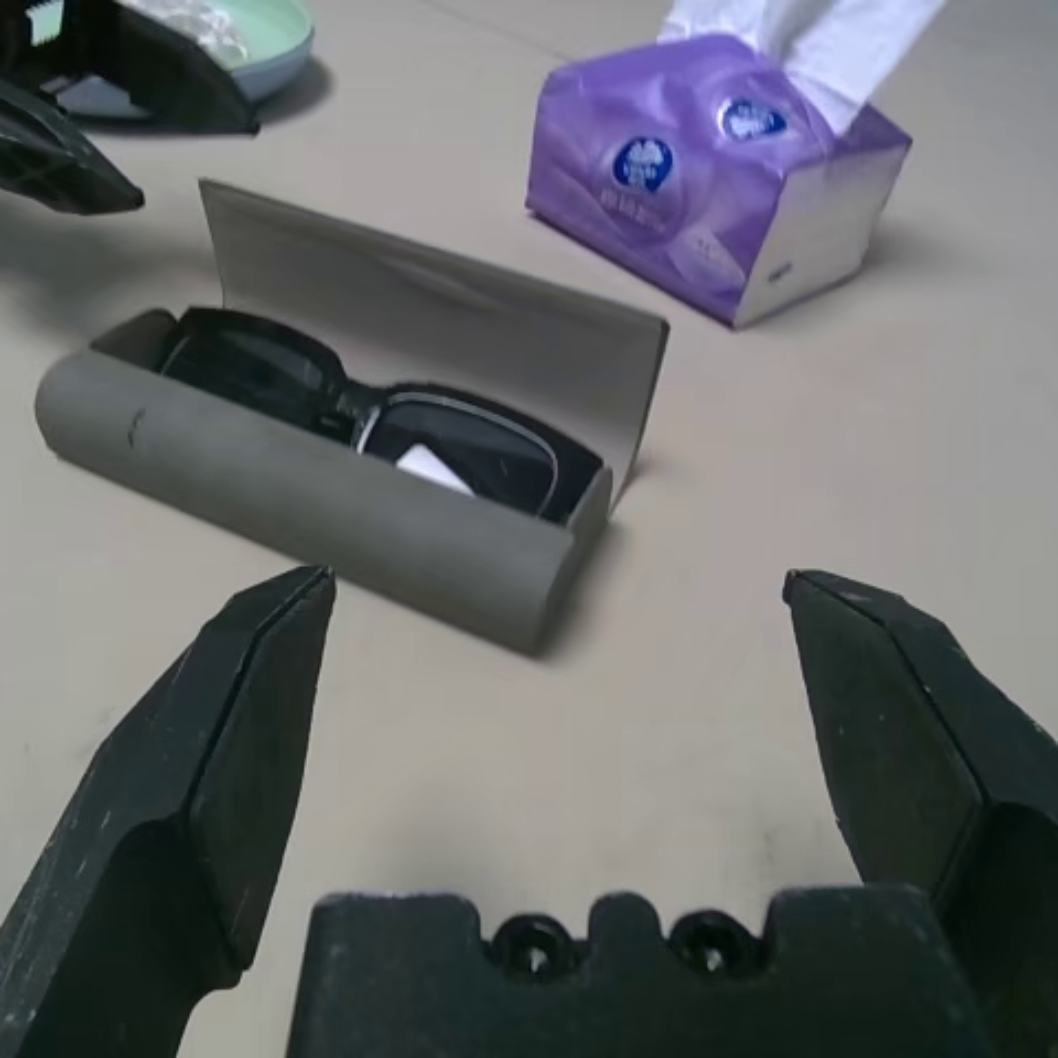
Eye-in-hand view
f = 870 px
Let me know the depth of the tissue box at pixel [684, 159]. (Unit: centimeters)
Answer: Around 32.2 centimeters
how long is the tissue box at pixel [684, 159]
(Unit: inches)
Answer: Around 5.9 inches
